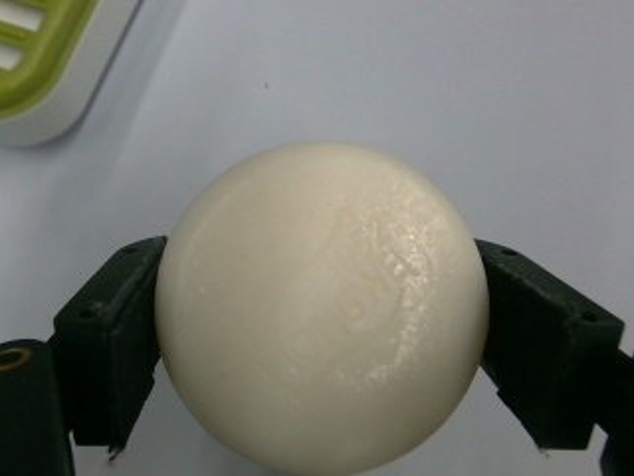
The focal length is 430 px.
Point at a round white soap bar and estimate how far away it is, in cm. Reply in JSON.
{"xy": [323, 292], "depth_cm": 7.4}
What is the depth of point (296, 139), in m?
0.160
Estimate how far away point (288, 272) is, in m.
0.074
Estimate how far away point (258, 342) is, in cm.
7.3
